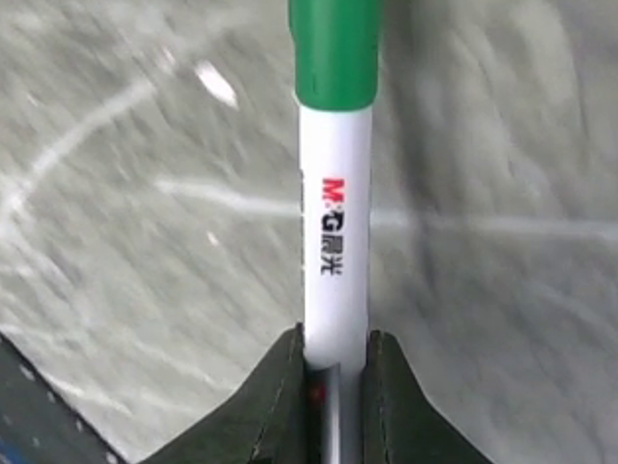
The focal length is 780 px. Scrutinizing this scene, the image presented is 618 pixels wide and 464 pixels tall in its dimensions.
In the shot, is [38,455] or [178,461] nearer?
[178,461]

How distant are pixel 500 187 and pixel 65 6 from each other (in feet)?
0.270

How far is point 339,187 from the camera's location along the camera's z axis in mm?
110

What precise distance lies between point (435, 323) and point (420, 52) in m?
0.056

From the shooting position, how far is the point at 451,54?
0.110 meters

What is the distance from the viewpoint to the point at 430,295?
14.3cm

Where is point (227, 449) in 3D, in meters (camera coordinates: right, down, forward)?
(-0.009, 0.025, 0.090)

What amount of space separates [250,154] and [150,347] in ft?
0.265

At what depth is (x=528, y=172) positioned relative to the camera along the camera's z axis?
4.58 inches

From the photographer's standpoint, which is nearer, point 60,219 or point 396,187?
point 396,187

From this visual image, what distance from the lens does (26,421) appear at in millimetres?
270

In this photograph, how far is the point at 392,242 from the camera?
0.457 ft

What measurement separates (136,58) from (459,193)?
6.2cm

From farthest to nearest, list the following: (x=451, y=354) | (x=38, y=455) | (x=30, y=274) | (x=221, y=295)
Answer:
(x=38, y=455) → (x=30, y=274) → (x=221, y=295) → (x=451, y=354)

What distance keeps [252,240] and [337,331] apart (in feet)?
0.133

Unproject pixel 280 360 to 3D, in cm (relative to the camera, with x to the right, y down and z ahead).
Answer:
(-0.5, 2.1, 12.6)

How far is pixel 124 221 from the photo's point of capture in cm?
17.2

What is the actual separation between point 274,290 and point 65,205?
0.053 meters

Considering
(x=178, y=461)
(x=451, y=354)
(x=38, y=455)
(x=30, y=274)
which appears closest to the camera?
(x=178, y=461)

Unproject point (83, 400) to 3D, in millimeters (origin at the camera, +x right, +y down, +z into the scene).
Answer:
(-69, 52, 242)

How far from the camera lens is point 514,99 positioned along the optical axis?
0.361ft

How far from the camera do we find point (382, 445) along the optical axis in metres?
0.090

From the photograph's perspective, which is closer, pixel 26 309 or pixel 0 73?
pixel 0 73
